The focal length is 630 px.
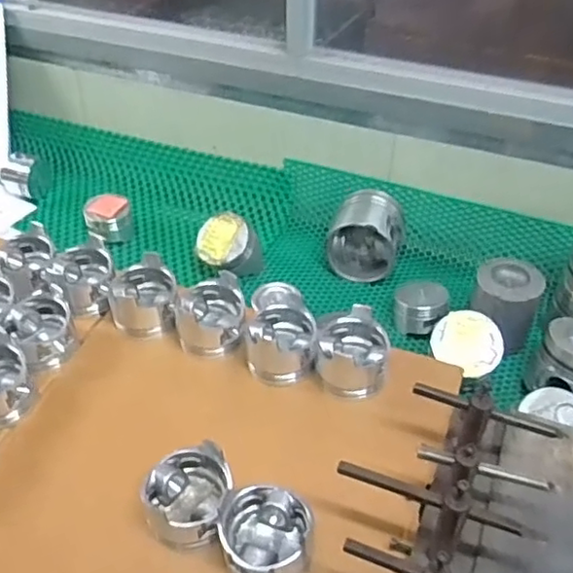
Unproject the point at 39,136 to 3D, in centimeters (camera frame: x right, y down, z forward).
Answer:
(-51.7, -30.6, 134.1)

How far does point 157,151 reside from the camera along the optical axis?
1.32m

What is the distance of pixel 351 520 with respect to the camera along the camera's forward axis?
644mm

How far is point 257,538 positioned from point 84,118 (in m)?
1.04

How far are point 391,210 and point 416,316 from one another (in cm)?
20.3

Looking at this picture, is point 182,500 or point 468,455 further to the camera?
point 182,500

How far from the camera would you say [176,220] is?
49.95 inches

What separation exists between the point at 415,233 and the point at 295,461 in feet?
1.88

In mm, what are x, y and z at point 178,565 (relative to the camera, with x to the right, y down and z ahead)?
(-109, 283, 608)

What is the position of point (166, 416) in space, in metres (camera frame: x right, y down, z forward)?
(-0.148, 0.163, 0.761)

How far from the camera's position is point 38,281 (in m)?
0.89

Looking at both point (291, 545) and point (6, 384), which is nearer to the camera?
point (291, 545)

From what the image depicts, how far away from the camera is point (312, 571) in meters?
0.61

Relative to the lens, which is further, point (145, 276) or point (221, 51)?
point (221, 51)

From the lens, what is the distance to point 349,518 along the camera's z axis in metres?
0.65

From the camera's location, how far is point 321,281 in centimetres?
115.1

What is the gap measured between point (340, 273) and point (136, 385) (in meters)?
0.46

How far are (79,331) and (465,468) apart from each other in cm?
54.5

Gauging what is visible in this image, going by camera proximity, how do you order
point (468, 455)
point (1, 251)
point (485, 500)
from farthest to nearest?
point (1, 251), point (485, 500), point (468, 455)

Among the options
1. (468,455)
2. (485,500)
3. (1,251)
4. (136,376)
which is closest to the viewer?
(468,455)

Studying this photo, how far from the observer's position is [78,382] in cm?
79.5

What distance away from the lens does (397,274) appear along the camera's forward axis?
1169 millimetres

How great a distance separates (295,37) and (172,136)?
0.36 metres
